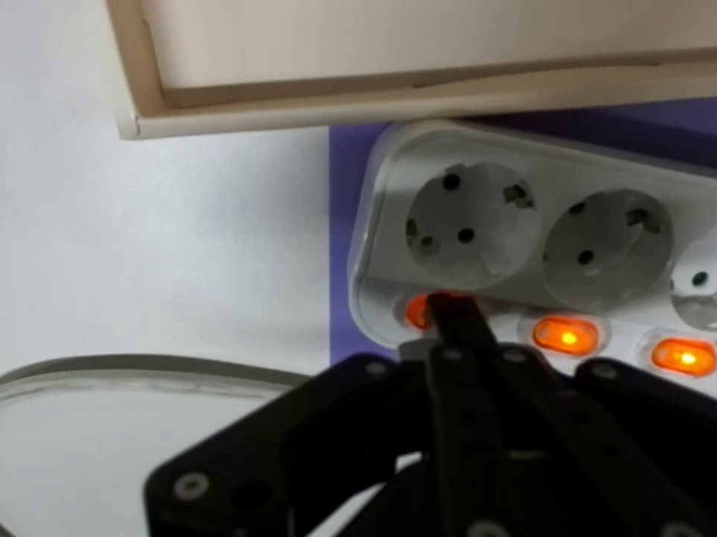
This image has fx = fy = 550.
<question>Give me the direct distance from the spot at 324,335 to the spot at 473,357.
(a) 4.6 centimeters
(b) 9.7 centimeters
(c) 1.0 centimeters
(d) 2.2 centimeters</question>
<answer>b</answer>
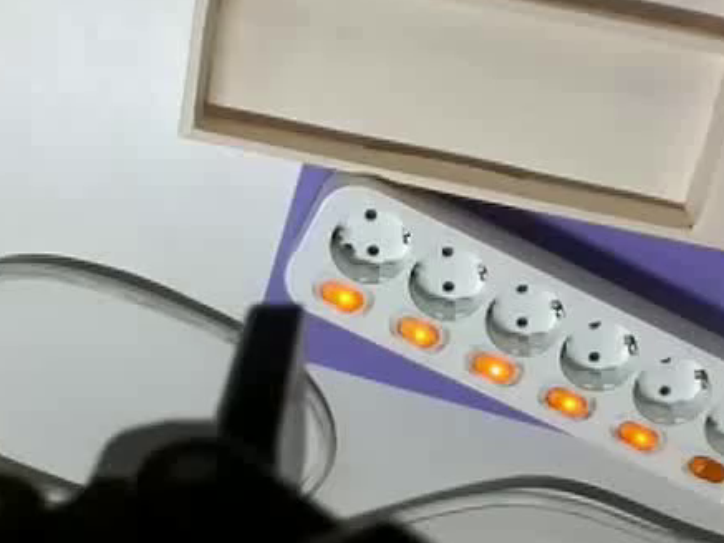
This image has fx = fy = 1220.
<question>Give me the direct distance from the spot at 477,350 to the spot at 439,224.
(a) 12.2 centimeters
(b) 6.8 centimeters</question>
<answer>b</answer>
